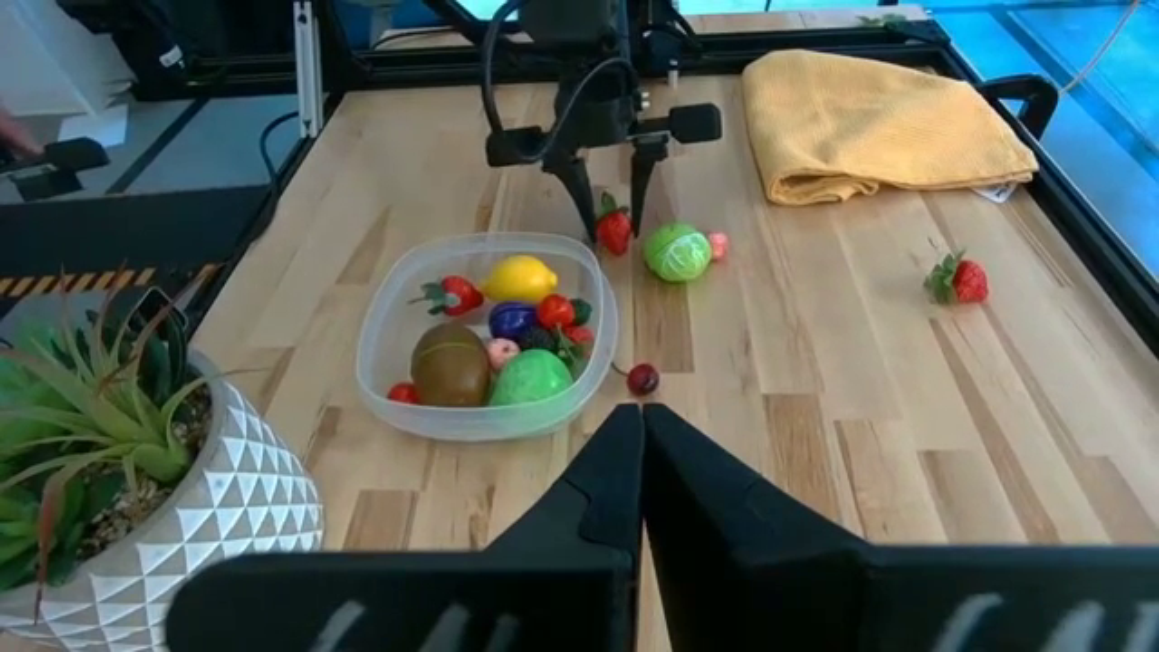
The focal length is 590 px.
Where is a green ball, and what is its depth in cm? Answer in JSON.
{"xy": [678, 250], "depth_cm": 45.1}
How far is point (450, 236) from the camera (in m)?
0.53
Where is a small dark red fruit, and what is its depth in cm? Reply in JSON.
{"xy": [641, 377], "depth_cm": 40.2}
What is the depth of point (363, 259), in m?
0.52
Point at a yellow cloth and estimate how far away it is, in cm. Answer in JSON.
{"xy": [862, 124], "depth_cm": 54.9}
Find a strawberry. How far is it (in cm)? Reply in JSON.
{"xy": [955, 283], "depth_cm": 43.3}
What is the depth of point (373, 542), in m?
0.35
